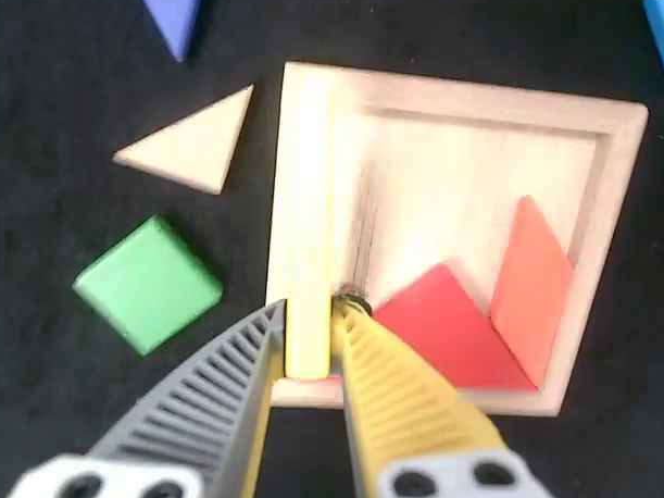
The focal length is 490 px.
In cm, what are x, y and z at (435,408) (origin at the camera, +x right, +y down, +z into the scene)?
(1.9, 3.0, 9.3)

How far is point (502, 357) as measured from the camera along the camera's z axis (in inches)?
7.52

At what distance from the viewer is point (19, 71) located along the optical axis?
0.15 meters

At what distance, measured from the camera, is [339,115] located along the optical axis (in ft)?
0.53

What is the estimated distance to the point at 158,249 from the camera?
6.62 inches

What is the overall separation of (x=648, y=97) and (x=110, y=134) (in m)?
0.18

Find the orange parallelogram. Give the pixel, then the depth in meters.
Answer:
(530,286), 0.183 meters

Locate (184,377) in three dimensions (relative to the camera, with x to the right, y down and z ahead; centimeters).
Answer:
(-2.9, 2.5, 9.6)

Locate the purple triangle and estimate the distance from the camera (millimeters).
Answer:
[173, 8], 147 millimeters

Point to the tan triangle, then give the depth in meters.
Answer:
(187,149), 0.159 meters

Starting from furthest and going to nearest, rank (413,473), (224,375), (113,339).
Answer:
(113,339), (224,375), (413,473)

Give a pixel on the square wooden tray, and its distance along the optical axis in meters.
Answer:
(465, 102), 0.161 meters

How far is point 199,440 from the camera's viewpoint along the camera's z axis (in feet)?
0.27

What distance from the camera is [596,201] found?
175 mm

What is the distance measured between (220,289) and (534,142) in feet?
0.39

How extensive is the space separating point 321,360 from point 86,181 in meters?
0.10

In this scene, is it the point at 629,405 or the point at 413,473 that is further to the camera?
the point at 629,405

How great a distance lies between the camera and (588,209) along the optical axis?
0.18m

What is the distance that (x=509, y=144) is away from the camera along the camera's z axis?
16.7 cm

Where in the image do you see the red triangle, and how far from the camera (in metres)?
(437,335), 0.186 metres

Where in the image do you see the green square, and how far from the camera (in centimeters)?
[148, 281], 17.1 centimeters

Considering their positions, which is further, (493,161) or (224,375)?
(493,161)

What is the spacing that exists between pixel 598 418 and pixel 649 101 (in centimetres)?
12.7
